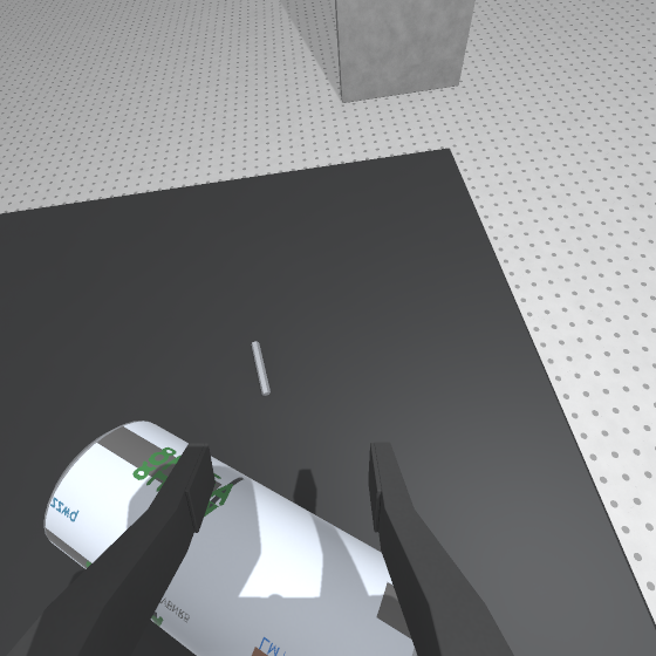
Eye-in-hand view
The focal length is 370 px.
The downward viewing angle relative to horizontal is 59 deg.
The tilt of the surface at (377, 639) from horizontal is 17 deg.
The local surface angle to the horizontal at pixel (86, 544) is 36 deg.
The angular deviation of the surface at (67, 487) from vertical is 79 deg.
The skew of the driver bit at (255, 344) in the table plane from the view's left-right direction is 73 deg.
